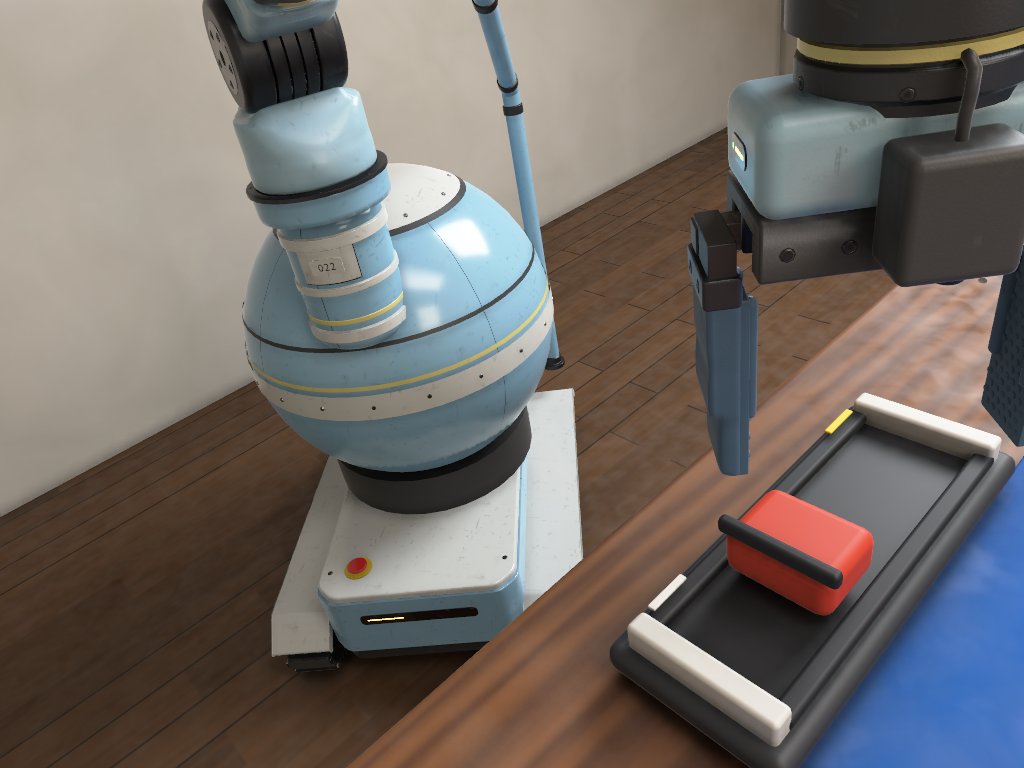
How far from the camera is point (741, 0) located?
129.29 inches

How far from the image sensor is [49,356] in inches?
74.12

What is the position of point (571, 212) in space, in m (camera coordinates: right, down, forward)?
(0.231, -0.665, 2.962)

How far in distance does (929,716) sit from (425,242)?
0.893m

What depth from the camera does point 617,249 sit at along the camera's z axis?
8.598ft

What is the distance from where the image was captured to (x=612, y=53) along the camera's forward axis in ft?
9.389

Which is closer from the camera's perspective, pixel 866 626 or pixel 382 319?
pixel 866 626

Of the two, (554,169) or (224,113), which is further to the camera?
(554,169)

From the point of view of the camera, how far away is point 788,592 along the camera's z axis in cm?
40.5

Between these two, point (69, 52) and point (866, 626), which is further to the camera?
point (69, 52)

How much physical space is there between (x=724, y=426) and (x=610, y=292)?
213.2 centimetres

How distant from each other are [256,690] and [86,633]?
0.445 meters

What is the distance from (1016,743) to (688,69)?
3.230 metres

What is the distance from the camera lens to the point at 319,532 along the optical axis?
147.1 cm

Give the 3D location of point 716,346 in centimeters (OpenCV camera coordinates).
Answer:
(6.8, -1.3, 25.6)

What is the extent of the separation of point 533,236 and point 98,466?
4.456 feet

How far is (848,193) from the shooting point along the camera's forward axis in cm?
21.4

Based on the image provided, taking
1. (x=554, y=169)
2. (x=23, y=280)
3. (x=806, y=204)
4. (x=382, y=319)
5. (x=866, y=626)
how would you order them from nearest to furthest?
(x=806, y=204) < (x=866, y=626) < (x=382, y=319) < (x=23, y=280) < (x=554, y=169)

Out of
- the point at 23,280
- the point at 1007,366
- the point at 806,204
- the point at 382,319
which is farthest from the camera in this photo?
the point at 23,280

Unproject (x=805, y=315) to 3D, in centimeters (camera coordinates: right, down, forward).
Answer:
(80.0, -18.7, 208.3)

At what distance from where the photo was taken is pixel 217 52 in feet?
2.983

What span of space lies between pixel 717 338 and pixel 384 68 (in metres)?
2.238

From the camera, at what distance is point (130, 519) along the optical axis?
71.98 inches
